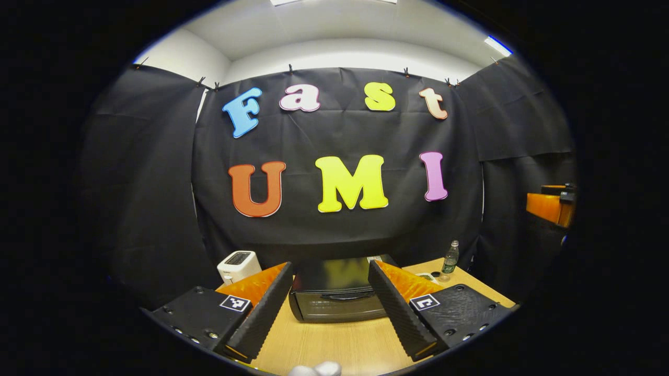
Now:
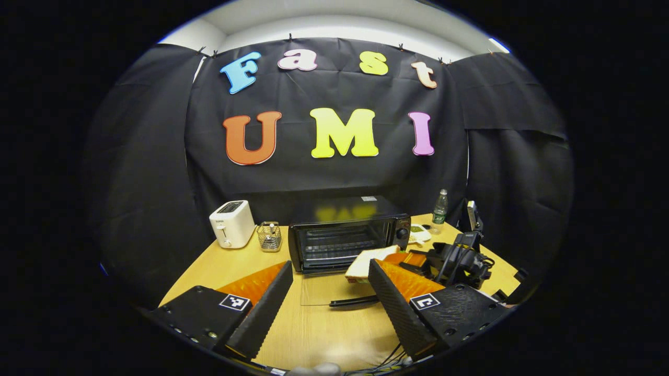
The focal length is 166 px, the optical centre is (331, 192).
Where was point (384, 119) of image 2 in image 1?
[394, 165]
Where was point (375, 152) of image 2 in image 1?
[385, 203]
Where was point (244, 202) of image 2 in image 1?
[252, 254]
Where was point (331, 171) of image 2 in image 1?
[339, 225]
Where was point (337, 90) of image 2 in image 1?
[343, 133]
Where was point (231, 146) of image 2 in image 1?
[237, 197]
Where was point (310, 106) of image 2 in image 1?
[315, 154]
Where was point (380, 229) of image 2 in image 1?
hidden
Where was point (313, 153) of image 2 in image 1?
[320, 208]
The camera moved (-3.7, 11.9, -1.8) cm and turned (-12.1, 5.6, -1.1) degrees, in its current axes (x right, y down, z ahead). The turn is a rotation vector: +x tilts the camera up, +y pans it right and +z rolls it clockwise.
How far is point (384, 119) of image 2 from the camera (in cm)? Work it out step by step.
In image 1: (394, 165)
Lens distortion: too large to triangulate
Depth by eye: about 74.2 cm
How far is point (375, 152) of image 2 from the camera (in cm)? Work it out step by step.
In image 1: (385, 203)
Lens distortion: too large to triangulate
Depth by eye: about 77.4 cm
